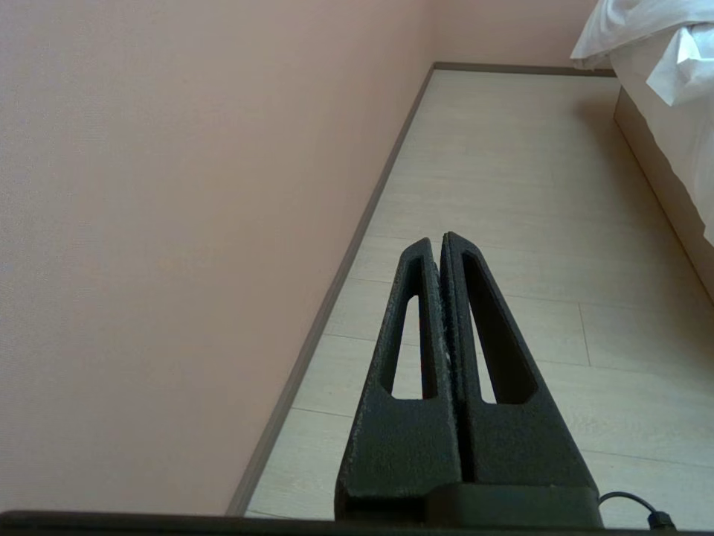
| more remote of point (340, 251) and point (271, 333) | Point (340, 251) |
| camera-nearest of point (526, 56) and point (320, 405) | Point (320, 405) |
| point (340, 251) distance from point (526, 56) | 196.2 centimeters |
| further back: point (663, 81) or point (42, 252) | Point (663, 81) |
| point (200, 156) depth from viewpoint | 55.1 centimeters |
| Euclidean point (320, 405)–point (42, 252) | 60.2 centimeters |
